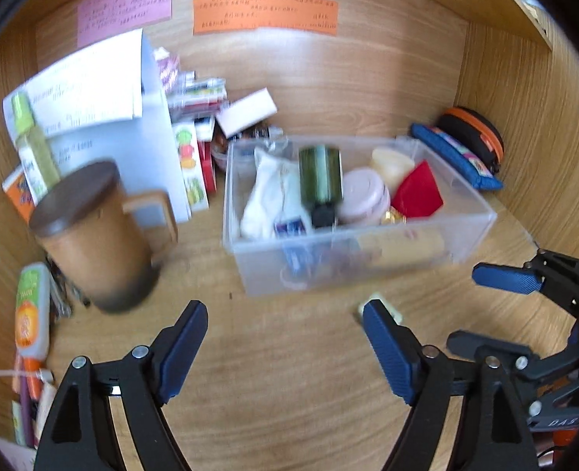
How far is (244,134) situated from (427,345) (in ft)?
0.955

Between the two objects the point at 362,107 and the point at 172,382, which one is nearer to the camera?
the point at 172,382

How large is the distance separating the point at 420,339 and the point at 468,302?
0.270 feet

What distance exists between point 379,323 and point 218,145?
26.9cm

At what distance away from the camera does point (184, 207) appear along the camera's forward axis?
0.258 meters

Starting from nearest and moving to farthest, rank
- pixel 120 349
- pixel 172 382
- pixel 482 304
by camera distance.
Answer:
pixel 172 382 < pixel 120 349 < pixel 482 304

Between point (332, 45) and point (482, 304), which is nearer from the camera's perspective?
point (482, 304)

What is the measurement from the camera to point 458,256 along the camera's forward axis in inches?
8.77

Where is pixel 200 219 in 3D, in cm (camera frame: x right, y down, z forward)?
(-10.5, -1.9, 26.6)

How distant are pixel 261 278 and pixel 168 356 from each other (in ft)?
0.364

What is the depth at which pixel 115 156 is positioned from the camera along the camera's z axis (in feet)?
0.620

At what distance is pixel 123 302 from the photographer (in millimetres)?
163

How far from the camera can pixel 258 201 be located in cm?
21.1

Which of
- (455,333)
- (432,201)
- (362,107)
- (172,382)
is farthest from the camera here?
(362,107)

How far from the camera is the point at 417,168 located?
0.216 metres

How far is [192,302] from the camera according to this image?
0.340 feet

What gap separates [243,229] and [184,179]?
0.105 metres

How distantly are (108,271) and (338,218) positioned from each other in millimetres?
211

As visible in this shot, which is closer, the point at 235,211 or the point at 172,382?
the point at 172,382

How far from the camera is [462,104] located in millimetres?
363

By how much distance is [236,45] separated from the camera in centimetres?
24.6

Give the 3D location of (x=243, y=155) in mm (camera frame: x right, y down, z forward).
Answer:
(-53, -92, 261)

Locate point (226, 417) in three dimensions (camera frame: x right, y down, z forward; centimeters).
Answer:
(-4.3, 12.5, 12.5)
